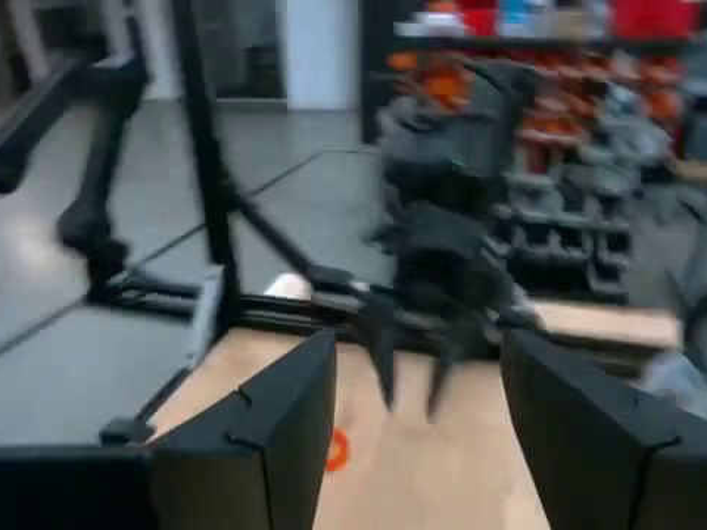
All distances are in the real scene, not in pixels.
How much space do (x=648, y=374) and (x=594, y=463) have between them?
635mm

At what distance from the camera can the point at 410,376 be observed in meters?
0.637

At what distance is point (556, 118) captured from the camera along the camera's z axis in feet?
6.448

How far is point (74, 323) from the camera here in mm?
2362

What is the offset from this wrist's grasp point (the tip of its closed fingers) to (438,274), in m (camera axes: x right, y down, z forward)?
(0.051, -0.012, 0.256)

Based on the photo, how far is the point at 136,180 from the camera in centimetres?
404.2

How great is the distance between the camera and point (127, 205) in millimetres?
3558

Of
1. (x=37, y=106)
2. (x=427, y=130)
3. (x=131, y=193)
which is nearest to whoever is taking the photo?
(x=427, y=130)

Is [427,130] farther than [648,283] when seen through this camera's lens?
No

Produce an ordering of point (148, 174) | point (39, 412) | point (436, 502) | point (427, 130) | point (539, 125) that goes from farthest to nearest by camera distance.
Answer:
point (148, 174), point (539, 125), point (39, 412), point (436, 502), point (427, 130)

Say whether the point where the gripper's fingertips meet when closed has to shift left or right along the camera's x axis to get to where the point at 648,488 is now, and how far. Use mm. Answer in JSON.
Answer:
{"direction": "right", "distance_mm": 21}

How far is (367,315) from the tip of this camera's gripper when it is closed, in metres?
0.254

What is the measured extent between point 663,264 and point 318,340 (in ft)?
10.183

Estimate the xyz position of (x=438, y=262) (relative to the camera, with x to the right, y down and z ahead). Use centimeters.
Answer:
(6.3, -0.2, 35.4)

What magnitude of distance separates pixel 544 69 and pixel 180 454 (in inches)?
86.59

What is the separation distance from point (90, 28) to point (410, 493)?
581.5 centimetres

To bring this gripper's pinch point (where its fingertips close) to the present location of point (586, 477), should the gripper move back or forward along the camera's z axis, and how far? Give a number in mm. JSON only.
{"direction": "back", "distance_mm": 38}

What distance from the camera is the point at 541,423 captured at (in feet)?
0.277

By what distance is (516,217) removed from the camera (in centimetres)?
214.5

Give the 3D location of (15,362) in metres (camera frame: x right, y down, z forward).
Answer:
(-1.452, 0.421, 2.083)

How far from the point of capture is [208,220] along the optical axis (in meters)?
0.687

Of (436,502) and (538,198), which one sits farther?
(538,198)

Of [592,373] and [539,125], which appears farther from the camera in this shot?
[539,125]

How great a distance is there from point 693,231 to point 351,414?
3.350 metres

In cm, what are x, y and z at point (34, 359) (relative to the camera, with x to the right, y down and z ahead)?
(-138.2, 41.2, 210.0)

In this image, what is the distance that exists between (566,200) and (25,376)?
2.434 metres

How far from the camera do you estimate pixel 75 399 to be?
1.859m
